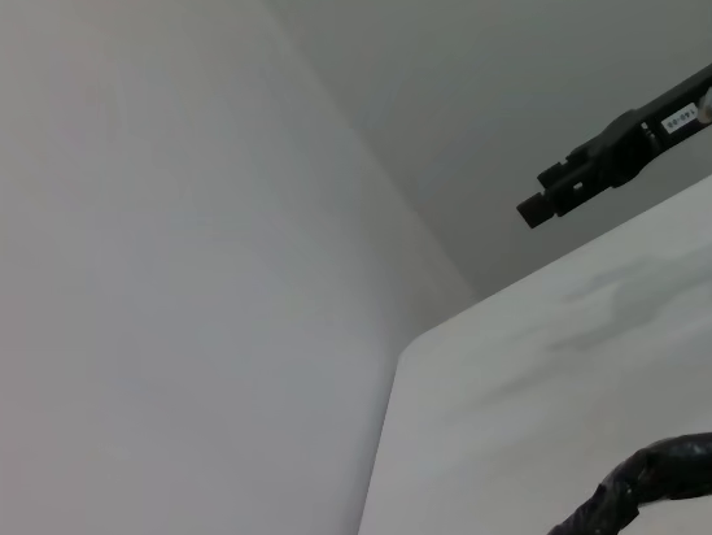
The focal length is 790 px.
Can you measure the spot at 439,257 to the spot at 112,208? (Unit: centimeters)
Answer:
Roughly 51.2 centimeters.
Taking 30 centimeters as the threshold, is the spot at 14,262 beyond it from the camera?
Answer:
Yes
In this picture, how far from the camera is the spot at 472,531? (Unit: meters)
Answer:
0.497 meters or so.
